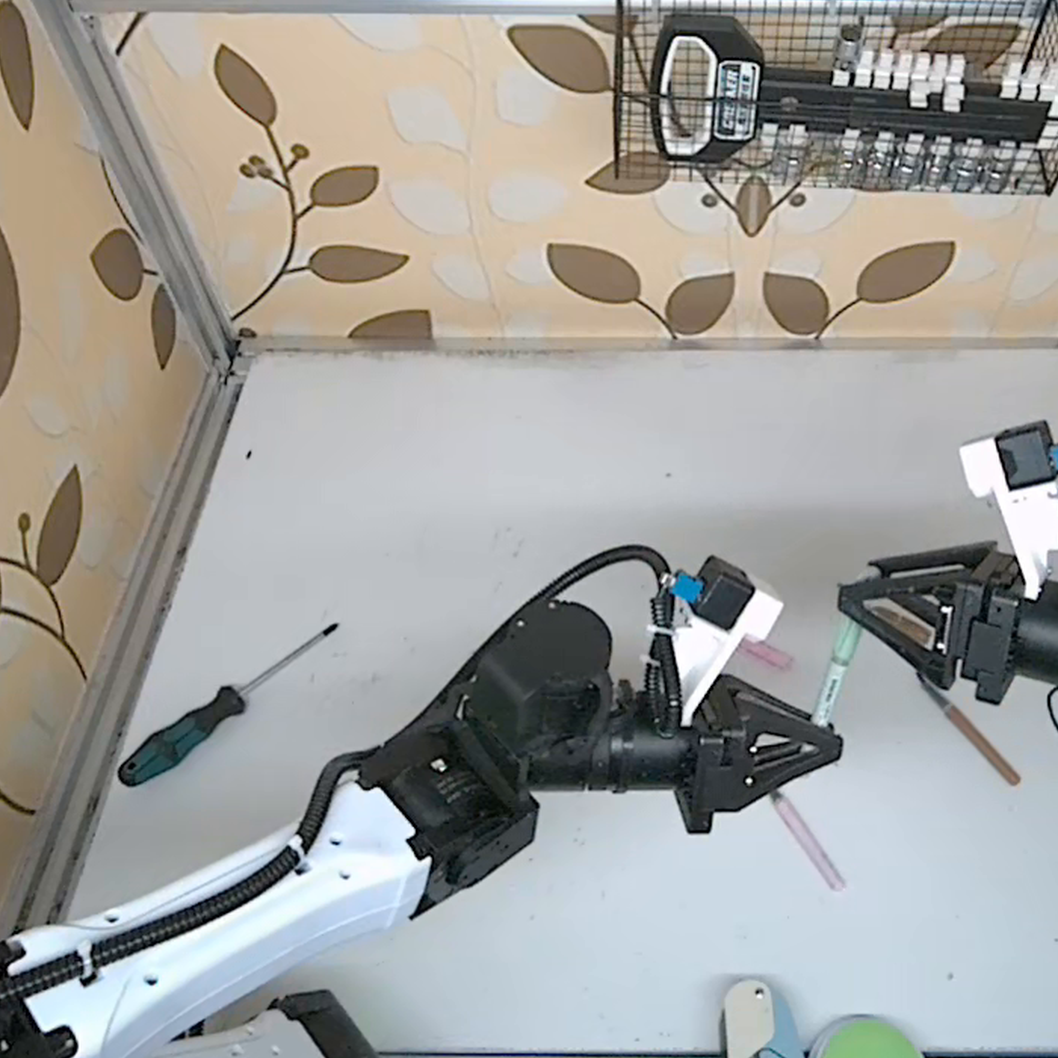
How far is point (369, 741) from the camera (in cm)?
62.6
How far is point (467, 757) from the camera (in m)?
0.63
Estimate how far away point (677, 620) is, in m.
0.64
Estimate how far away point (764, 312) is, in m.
1.23
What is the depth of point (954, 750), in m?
0.94
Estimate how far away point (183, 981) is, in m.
0.46
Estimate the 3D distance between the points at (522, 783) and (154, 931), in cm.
19.0
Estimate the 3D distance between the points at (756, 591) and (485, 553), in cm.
48.4
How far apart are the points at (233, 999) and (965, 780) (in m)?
0.60
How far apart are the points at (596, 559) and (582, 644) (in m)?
0.13
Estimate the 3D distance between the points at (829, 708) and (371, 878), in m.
0.28
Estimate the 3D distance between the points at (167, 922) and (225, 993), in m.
0.04
